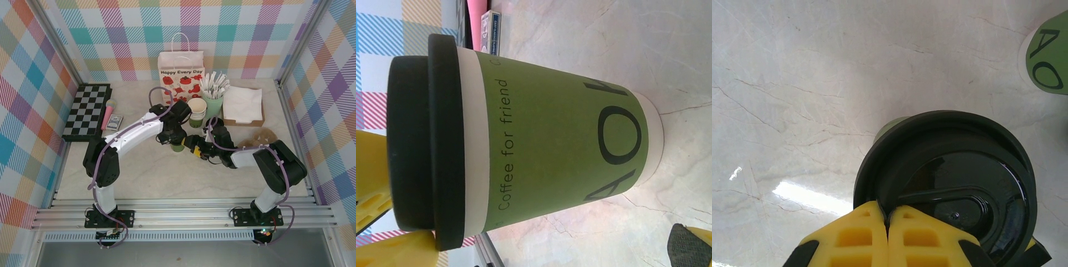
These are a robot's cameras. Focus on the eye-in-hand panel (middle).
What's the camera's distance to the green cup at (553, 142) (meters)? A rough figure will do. Roughly 0.09 meters
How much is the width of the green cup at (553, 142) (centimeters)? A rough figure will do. Roughly 7 centimeters
